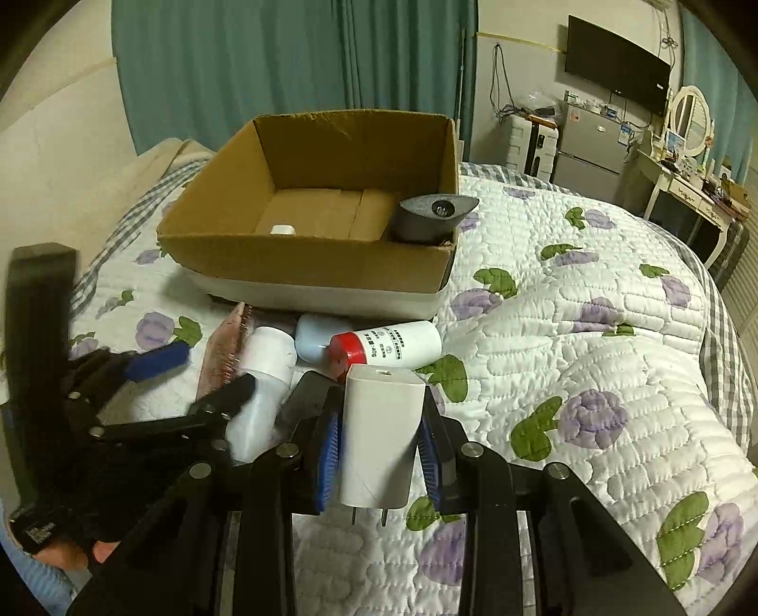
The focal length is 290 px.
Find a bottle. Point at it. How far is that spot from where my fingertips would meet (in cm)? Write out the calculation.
Where the fingertips would meet: pixel (380, 398), depth: about 12.9 cm
Bottle: pixel (406, 345), depth: about 19.6 cm
Forward = object depth - fingertip depth = 19.6 - 12.9 = 6.7 cm
Right of the fingertips: about 1.8 cm
Down from the fingertips: about -1.8 cm
Straight-line distance = sqrt(forward^2 + right^2 + down^2) = sqrt(6.7^2 + 1.8^2 + (-1.8)^2) = 7.2 cm
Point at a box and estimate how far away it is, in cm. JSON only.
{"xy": [327, 174], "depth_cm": 31.0}
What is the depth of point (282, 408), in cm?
18.5
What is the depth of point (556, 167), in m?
1.192
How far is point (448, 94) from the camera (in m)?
1.488
